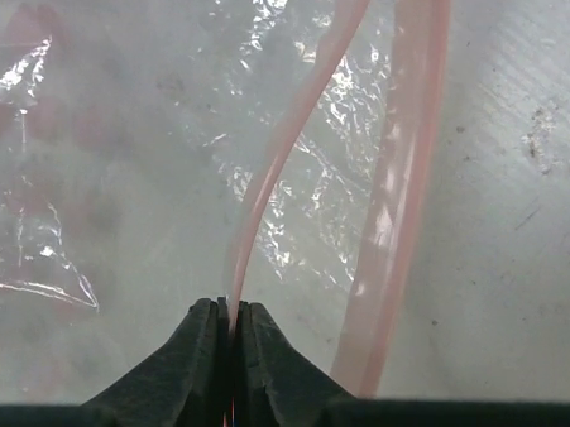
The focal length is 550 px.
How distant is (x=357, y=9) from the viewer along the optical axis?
8.17 inches

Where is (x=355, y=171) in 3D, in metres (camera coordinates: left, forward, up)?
(-0.026, 0.209, 0.016)

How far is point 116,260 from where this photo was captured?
0.255 m

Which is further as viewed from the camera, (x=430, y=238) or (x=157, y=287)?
(x=157, y=287)

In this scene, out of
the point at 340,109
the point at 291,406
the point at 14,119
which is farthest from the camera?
the point at 14,119

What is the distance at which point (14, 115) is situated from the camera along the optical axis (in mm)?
279

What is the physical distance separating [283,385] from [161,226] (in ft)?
0.558

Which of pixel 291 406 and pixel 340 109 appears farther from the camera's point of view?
pixel 340 109

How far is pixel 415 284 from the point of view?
0.663ft

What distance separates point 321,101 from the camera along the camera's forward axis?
21.3 centimetres

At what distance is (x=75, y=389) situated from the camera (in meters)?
0.269

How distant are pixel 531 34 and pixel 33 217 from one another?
23.6 cm

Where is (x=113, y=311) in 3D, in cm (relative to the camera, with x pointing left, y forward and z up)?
(8.3, 25.7, -4.7)

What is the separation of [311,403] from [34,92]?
0.250 m

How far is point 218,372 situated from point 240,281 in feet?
0.370

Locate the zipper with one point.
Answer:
(279, 163)

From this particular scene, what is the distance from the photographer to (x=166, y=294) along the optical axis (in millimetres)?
245

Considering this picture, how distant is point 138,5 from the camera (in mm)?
246
